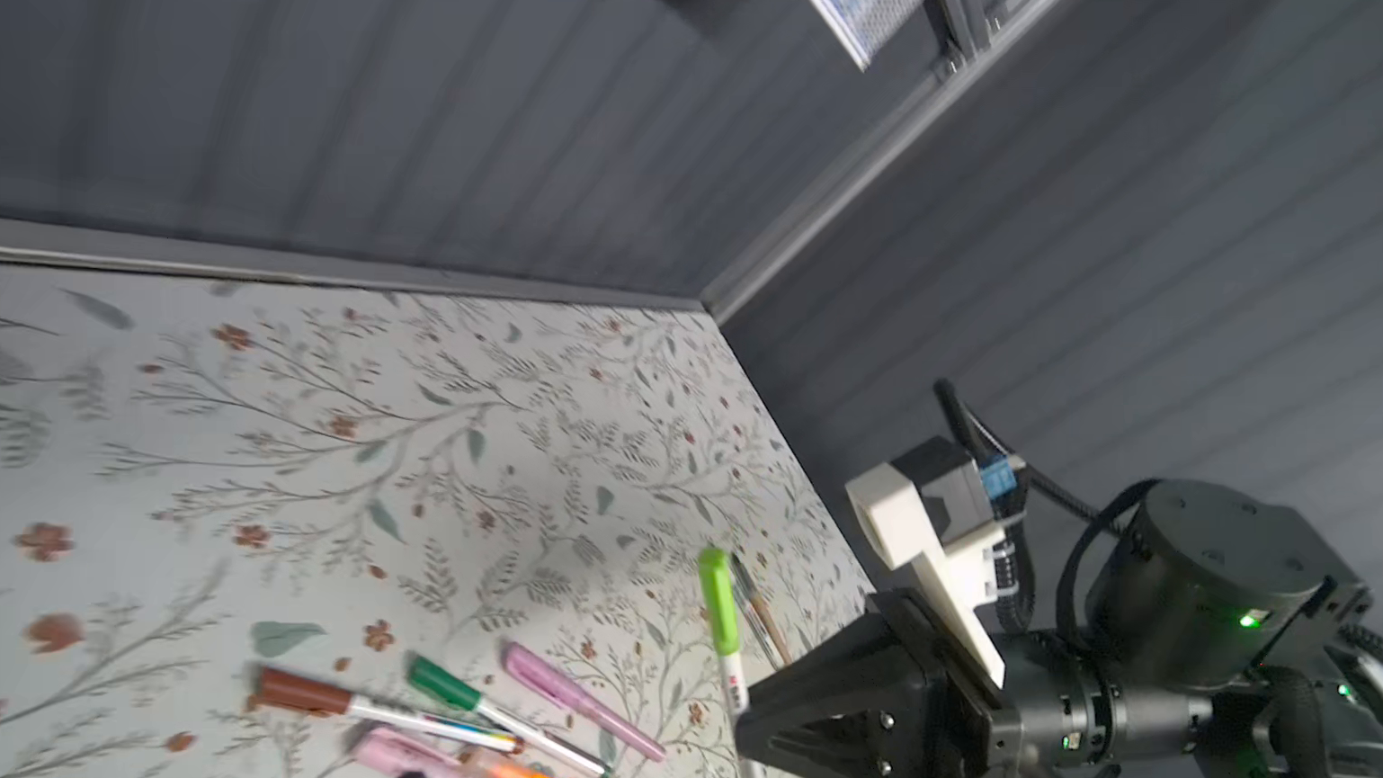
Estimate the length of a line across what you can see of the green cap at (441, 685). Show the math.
Actual size ≈ 4.1 cm
Endpoints: (411, 667), (475, 705)
Size in pixels = √((475 − 411)² + (705 − 667)²) = 74 px
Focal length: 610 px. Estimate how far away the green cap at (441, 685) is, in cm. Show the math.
Depth = focal length × actual size ÷ size in pixels = 610 × 4.1 ÷ 74 = 33.8 cm
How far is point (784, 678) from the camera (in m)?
0.269
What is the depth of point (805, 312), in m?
0.889
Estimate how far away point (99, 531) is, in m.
0.279
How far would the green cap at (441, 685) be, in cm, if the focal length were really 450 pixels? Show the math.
Depth = focal length × actual size ÷ size in pixels = 450 × 4.1 ÷ 74 = 24.9 cm
